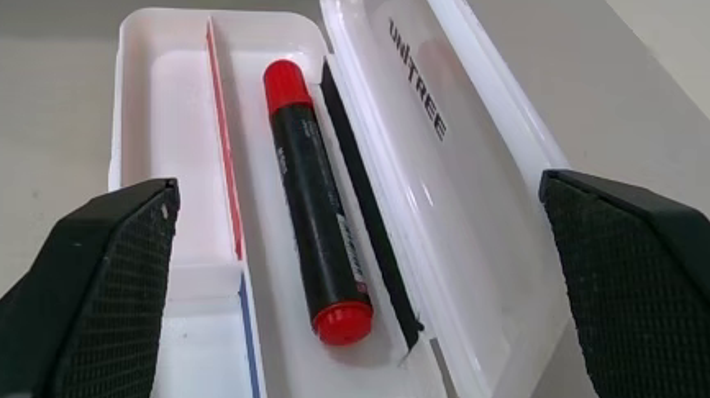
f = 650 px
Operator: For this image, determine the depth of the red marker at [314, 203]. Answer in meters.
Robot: 0.21 m
